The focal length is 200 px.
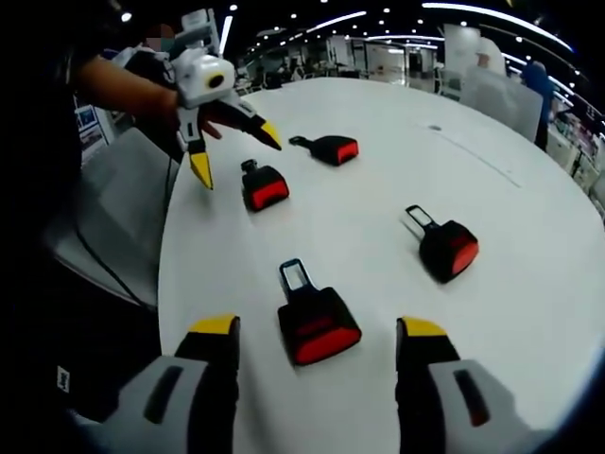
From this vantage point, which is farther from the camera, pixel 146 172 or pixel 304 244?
pixel 146 172

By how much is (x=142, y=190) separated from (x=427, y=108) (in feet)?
2.826

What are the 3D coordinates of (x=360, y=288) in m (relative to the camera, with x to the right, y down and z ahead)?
(0.043, 0.048, 0.160)

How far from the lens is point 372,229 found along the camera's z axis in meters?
0.200

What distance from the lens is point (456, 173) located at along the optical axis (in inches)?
9.72

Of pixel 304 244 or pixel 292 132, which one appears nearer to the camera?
pixel 304 244

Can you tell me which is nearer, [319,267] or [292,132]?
[319,267]

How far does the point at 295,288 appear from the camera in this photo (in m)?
0.167

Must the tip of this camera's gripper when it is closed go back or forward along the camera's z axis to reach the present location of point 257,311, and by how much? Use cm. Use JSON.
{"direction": "forward", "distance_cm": 3.3}

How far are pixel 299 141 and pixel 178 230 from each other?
268mm

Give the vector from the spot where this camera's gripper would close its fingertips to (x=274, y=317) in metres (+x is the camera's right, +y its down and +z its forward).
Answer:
(-0.033, 0.009, 0.029)

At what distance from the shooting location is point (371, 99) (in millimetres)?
586

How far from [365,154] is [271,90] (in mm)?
1312

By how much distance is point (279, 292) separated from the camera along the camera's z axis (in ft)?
0.554

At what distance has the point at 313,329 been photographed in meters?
0.116

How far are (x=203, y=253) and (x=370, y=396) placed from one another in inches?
8.69

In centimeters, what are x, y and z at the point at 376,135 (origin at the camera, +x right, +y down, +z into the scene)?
(13.6, -19.5, 35.5)

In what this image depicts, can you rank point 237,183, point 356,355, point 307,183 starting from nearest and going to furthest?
point 356,355 → point 307,183 → point 237,183

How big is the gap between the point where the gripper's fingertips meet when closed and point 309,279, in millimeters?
50

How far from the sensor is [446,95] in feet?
5.739

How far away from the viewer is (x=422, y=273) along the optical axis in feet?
0.515

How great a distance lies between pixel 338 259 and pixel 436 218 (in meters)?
0.126

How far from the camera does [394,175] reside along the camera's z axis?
25.7 centimetres

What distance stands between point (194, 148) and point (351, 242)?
8.71 inches

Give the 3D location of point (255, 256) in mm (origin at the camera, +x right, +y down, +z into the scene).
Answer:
(-55, 25, 199)

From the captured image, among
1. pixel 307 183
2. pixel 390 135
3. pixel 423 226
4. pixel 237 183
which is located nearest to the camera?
pixel 423 226

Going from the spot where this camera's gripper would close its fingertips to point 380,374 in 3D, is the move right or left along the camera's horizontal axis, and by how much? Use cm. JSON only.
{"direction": "right", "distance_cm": 4.7}
